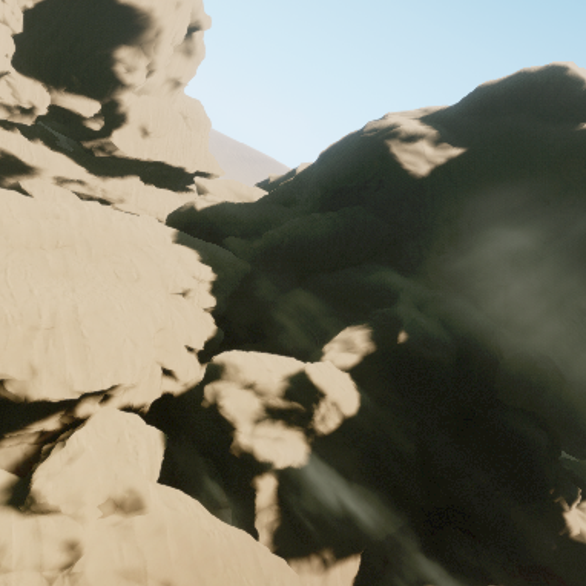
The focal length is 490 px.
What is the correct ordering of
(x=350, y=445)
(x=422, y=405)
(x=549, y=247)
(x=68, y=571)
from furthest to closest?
1. (x=549, y=247)
2. (x=422, y=405)
3. (x=350, y=445)
4. (x=68, y=571)

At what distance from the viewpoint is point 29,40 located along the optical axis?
74154mm

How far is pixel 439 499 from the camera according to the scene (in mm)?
29169

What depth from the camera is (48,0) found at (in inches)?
2756

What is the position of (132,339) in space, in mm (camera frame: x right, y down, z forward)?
(-9688, 2960, 29953)

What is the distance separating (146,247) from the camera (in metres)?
40.7

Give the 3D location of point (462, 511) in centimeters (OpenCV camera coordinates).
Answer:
(1087, 1405, 3005)

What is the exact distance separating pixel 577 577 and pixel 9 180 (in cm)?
8693

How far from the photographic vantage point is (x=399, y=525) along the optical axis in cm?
2785

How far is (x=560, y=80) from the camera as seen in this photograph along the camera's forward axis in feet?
160

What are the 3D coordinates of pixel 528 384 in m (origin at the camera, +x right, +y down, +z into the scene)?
(17.15, 6.73, 34.76)

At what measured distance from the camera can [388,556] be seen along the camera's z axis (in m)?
29.9

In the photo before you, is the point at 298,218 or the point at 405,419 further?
the point at 298,218

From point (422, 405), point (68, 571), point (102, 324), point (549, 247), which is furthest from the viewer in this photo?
point (549, 247)

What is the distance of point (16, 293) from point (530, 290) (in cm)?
3601

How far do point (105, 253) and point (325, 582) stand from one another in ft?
92.8

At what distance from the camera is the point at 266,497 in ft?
83.2

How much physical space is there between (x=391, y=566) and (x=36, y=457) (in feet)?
71.4

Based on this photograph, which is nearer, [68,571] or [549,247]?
[68,571]

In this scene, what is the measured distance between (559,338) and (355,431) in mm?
18444

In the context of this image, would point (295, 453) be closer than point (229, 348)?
Yes

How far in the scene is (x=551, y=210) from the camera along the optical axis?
42.7 m

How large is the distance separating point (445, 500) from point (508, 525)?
7.38 meters
